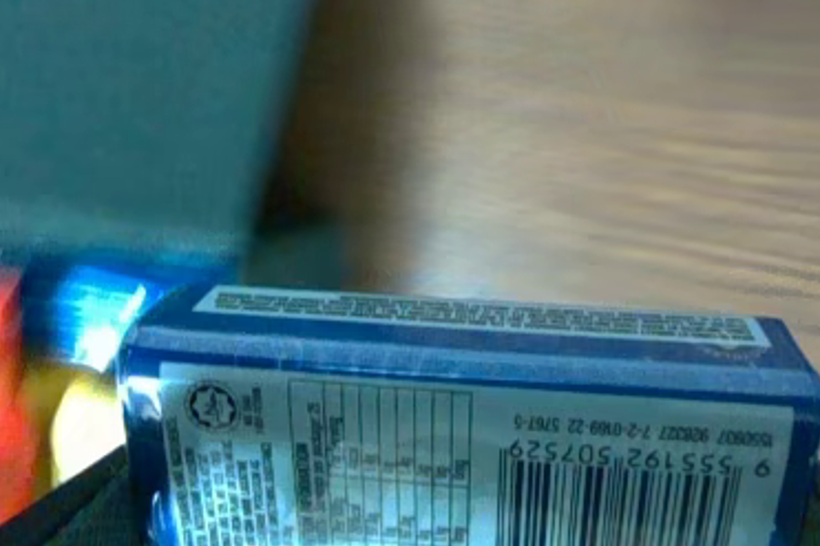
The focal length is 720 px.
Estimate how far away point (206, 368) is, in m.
0.076
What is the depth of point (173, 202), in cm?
18.3
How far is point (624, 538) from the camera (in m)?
0.075
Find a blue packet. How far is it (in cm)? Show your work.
Position in the image: (478, 467)
Edge pixels: (128, 446), (812, 485)
Size in the image = sqrt((812 - 128)^2 + (485 - 446)^2) = 685 px
Physical size: about 7.3 cm
Distance = focal length * physical size / size in the image = 720 * 7.3 / 685 = 7.7 cm
